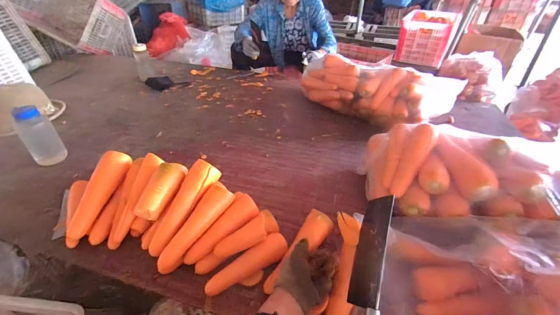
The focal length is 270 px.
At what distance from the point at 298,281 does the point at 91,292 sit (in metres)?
0.75

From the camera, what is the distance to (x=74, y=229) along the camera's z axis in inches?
22.51

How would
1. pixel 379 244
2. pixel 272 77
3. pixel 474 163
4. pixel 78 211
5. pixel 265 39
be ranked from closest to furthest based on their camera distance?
1. pixel 379 244
2. pixel 474 163
3. pixel 78 211
4. pixel 272 77
5. pixel 265 39

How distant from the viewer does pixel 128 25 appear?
1.90m

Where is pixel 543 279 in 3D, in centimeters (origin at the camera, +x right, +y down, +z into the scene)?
(36.2, 16.7, 37.2)

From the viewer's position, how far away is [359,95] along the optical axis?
965mm

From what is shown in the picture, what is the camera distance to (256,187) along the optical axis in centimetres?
75.9

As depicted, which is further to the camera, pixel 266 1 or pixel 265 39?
pixel 265 39

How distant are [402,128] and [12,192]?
1081 mm

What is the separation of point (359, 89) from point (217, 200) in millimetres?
659

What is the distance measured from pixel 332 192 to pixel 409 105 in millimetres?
428

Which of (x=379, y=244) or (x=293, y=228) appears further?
(x=293, y=228)

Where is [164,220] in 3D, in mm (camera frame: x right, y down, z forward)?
(-237, 130, 558)

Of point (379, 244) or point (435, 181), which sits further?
point (435, 181)

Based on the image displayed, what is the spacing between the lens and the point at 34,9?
1.58 metres

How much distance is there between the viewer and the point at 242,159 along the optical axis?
0.85m

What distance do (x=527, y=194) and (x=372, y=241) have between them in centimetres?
31.6

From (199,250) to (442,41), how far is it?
196.6 centimetres

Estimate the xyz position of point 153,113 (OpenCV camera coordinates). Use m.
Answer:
(-0.507, -0.177, 1.091)

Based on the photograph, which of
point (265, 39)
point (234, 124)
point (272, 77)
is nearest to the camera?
point (234, 124)

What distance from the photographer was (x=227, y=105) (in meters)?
1.13

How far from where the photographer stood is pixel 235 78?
1386mm

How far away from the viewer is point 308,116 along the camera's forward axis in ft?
3.50
